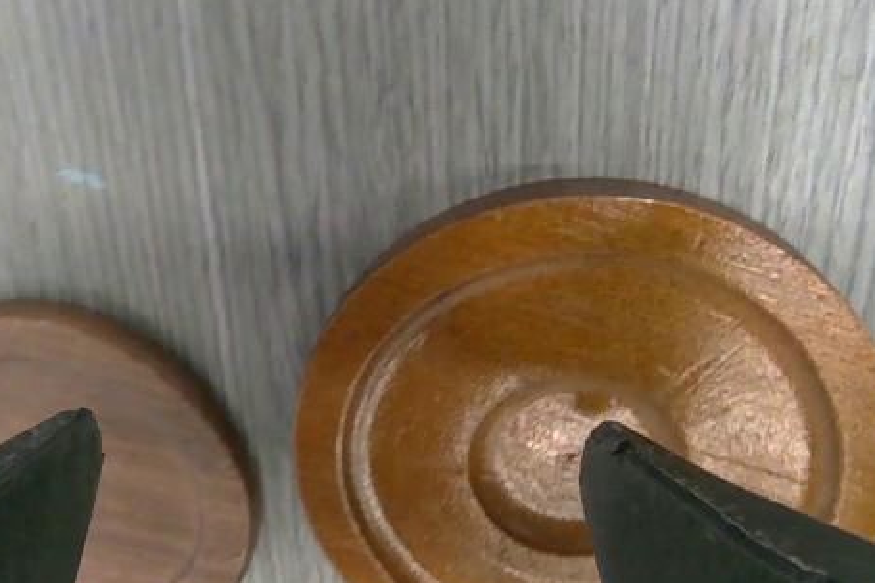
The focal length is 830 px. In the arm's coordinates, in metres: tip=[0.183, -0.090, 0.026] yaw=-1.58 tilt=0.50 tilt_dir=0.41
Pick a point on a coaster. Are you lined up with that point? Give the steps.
Coaster: at (580, 305)
Spot straight below the gripper: (350, 409)
Offset right in the image ≈ 0.040 m
Offset up in the image ≈ 0.023 m
Image right, in the arm's axes = (cos(yaw), sin(yaw)) = (cos(-1.58), sin(-1.58)) = (-0.009, -1.000)
Image up, in the arm's axes = (-sin(yaw), cos(yaw)) = (1.000, -0.009)
Move = offset right × image right + offset up × image up = 0.040 × (-0.009, -1.000) + 0.023 × (1.000, -0.009) = (0.023, -0.040) m
Target = tip + move = (0.183, -0.090) + (0.023, -0.040) = (0.206, -0.130) m
Distance to move = √(0.023² + (-0.040)²) = 0.046 m
Lined up (within 0.02 m)? 0.046 ≥ 0.02, so no
